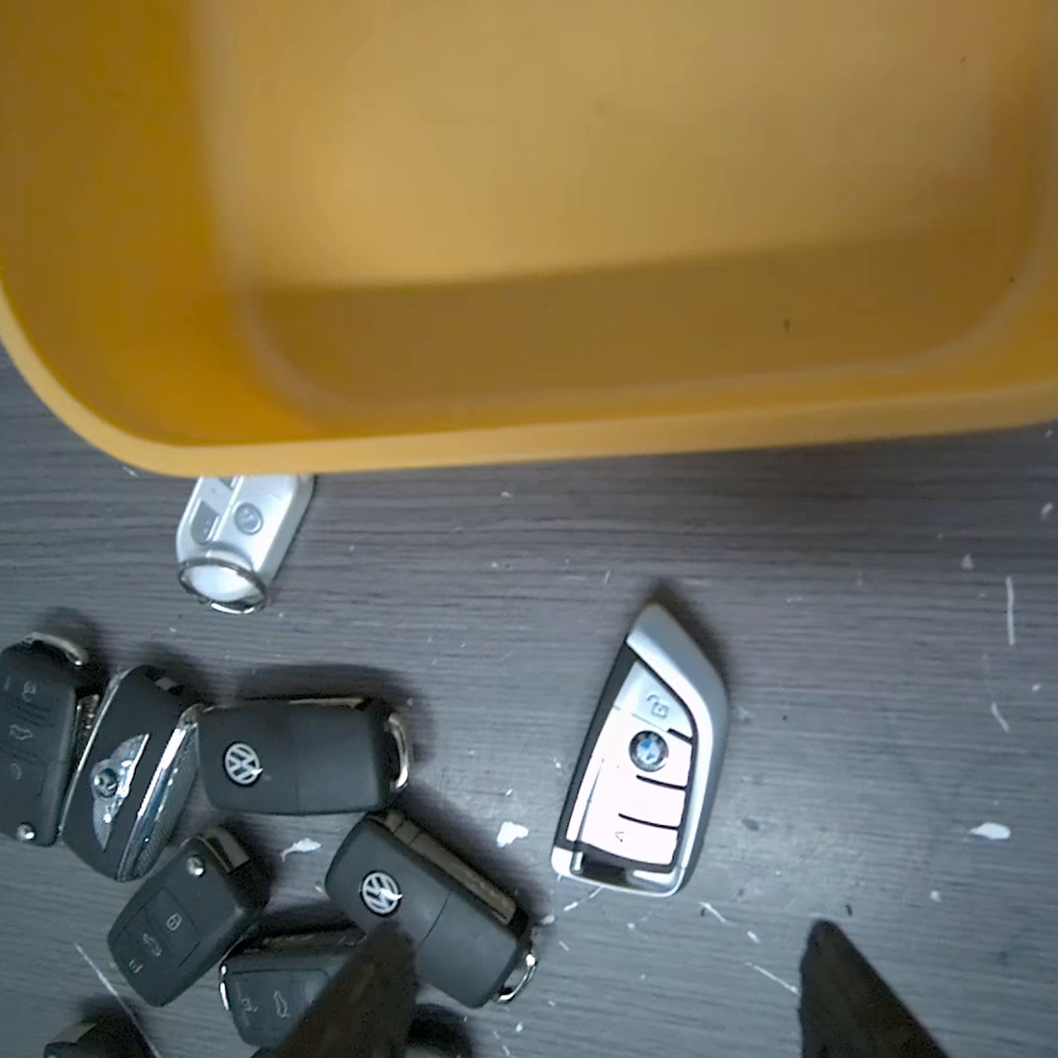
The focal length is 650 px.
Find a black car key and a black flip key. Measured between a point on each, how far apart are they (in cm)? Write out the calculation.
Black car key: at (193, 908), depth ≈ 20.9 cm
Black flip key: at (45, 691), depth ≈ 21.4 cm
Gap in the image plane ≈ 8.3 cm
Depth gap = 21.4 - 20.9 = 0.5 cm
Straight-line distance = √(gap in the image plane² + depth gap²) = √(8.3² + 0.5²) = 8.3 cm
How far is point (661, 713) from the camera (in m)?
0.173
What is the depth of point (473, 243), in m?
0.172
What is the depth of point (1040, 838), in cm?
17.1
